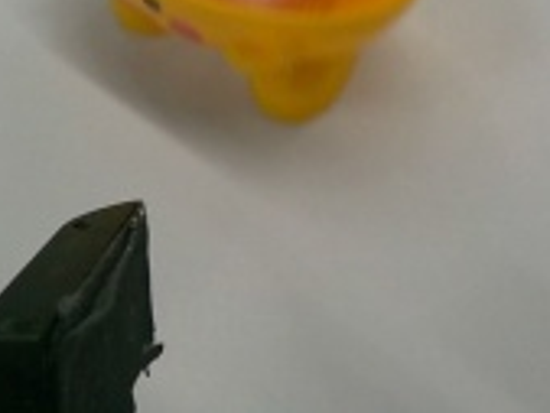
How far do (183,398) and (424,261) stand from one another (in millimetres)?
71

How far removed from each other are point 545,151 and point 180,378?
116mm

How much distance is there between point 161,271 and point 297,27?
78 millimetres

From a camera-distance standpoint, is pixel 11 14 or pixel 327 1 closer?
pixel 327 1

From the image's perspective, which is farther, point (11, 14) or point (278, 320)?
point (11, 14)

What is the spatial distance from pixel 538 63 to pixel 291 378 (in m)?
0.116

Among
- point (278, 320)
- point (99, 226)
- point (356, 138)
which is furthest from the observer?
point (356, 138)

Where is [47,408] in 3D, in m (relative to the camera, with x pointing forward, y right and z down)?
(0.069, -0.022, 0.020)

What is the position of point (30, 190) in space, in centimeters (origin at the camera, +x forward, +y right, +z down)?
(21.3, -7.2, -0.5)

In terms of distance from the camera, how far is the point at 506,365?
0.559 feet

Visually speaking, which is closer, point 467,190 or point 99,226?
point 99,226

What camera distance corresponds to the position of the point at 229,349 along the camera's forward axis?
183 mm

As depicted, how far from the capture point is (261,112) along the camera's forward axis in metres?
0.212

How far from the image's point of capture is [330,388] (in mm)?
174

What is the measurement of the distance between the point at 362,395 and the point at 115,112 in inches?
4.49

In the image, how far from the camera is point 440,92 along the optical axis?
0.206m

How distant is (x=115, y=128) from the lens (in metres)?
0.218

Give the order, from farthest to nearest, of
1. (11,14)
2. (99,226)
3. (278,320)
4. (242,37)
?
(11,14), (278,320), (242,37), (99,226)

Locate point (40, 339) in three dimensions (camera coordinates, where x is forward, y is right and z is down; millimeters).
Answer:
(68, -22, 13)

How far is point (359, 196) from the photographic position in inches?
7.70

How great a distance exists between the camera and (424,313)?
179mm

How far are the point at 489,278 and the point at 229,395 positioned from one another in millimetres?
73

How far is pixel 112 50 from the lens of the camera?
9.11 inches
